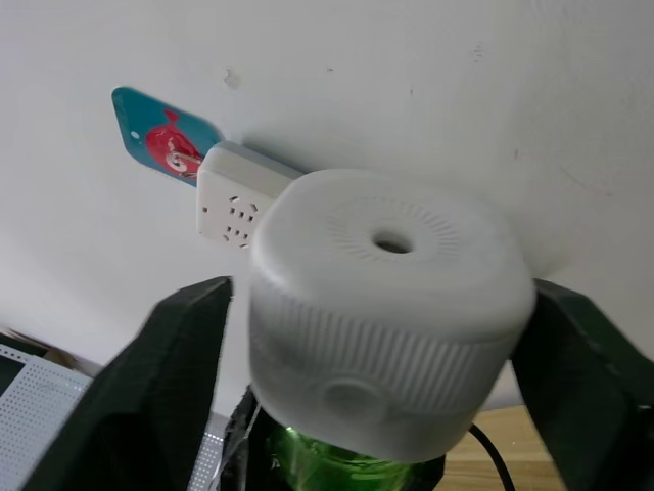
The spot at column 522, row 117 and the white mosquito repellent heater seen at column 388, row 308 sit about 16.1 centimeters from each other.
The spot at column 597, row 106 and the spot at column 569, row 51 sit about 2.9 centimeters from each other.
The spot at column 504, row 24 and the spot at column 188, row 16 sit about 14.9 centimeters from each other.
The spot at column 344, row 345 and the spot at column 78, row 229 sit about 46.0 centimeters from each other.
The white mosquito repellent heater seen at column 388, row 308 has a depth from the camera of 6.8 centimeters.
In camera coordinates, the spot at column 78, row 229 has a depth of 43.9 centimeters.
